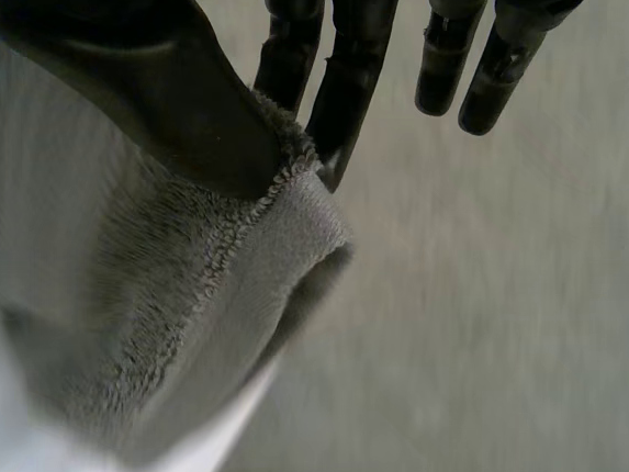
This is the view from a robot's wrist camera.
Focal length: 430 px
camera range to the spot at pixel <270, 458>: 24 in.
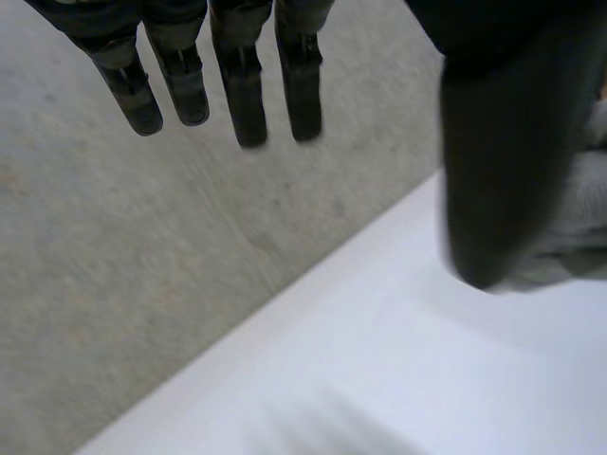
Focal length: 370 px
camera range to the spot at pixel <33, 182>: 22 in.
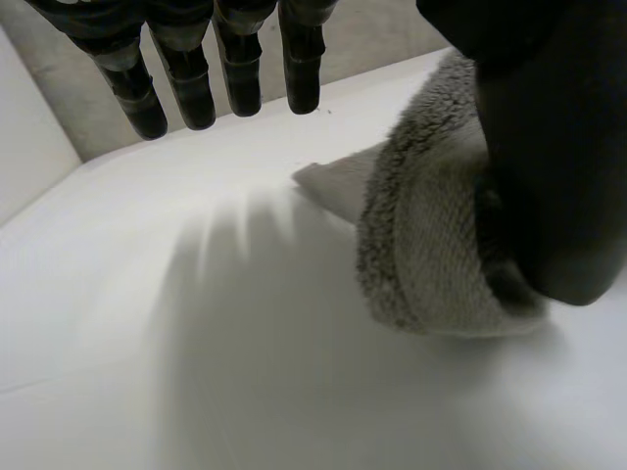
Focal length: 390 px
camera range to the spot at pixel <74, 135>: 24 in.
